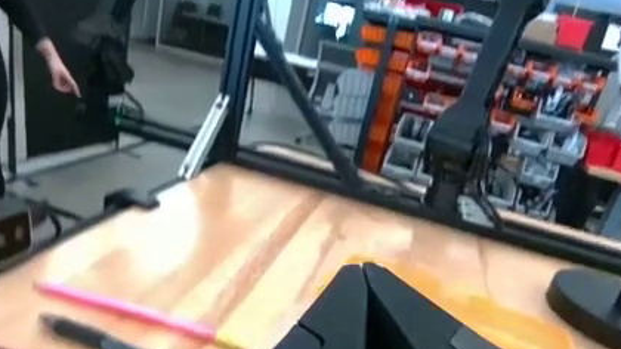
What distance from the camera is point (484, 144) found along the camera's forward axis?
675 mm

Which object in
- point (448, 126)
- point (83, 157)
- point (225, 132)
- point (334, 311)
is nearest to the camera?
point (334, 311)

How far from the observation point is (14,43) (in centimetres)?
260.6

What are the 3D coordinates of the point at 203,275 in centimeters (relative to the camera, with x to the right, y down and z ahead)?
(-10.3, 9.8, 45.5)

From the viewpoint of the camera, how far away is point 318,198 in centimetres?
74.3

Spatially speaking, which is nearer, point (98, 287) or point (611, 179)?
point (98, 287)

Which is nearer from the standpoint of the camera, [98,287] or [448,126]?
[98,287]

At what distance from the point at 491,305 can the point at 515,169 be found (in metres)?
2.076

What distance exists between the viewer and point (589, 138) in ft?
7.477

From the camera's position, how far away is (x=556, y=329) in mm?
473

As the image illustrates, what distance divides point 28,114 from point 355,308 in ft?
10.461

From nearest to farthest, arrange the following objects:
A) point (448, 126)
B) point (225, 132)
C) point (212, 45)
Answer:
point (448, 126) < point (225, 132) < point (212, 45)

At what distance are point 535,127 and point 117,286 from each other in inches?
91.70

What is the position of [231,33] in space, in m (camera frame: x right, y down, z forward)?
(-0.124, -0.221, 0.763)

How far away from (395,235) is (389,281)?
58.2cm

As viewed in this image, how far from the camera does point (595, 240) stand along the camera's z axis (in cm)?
79.1

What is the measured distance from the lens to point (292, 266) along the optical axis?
512 mm

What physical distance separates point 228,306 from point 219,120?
0.423 metres

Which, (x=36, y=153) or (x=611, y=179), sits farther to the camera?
(x=36, y=153)

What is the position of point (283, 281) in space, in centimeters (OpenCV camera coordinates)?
(-2.8, 10.9, 47.7)

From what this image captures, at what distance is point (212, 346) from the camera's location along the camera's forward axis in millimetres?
357

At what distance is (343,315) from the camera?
2.98 inches

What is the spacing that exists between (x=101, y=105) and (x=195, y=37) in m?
4.294
